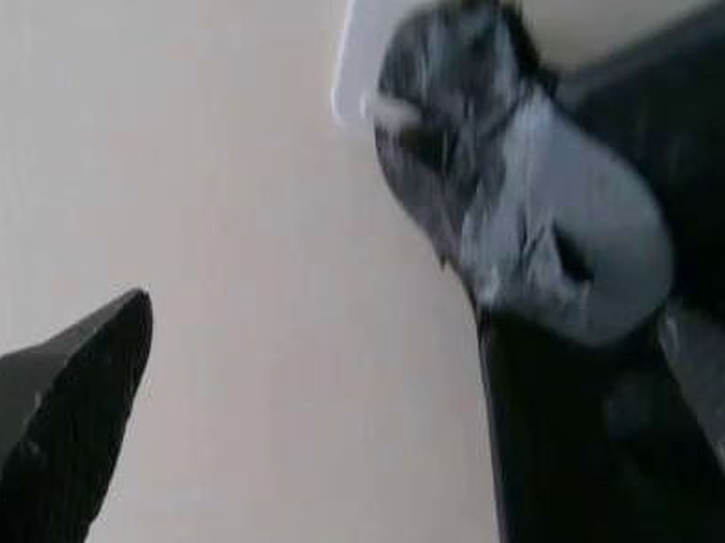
closer: the spot at <194, 89> or the spot at <720, 162>: The spot at <720, 162>.
the spot at <153, 137> → the spot at <720, 162> length: 26.2cm.
the spot at <223, 510> depth value: 39.5cm.
depth to the spot at <621, 173>: 18.3cm.
the spot at <383, 389> camera distance: 30.5cm.
depth reading for the spot at <650, 501>: 19.8cm.
est. distance the spot at <223, 510> to the spot at <650, 501>: 28.0cm.
camera depth of the spot at <153, 137>: 32.0cm.
